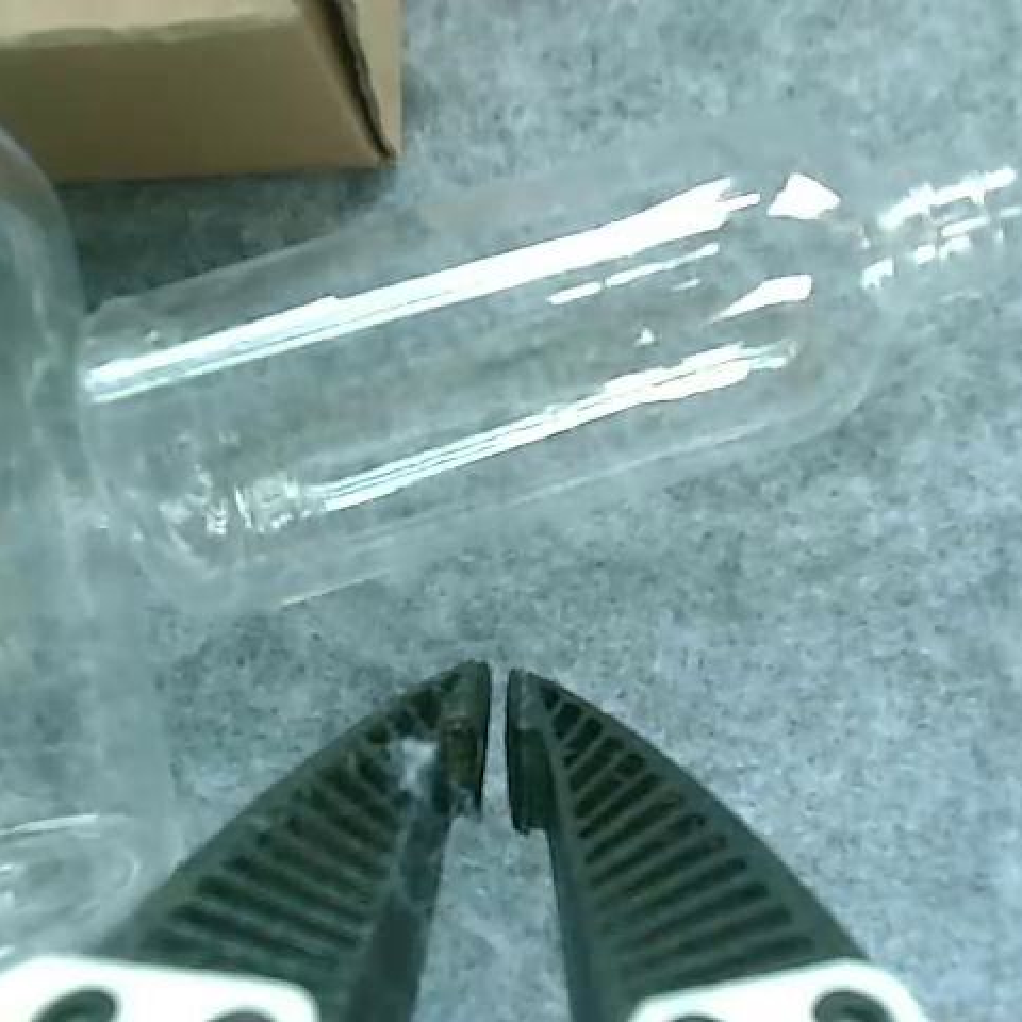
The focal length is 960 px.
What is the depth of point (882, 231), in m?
0.142
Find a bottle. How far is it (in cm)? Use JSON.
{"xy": [318, 414], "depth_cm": 14.3}
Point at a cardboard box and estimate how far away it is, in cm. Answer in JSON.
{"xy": [109, 86], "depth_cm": 11.8}
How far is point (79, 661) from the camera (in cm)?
13.9
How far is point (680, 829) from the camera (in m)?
0.096
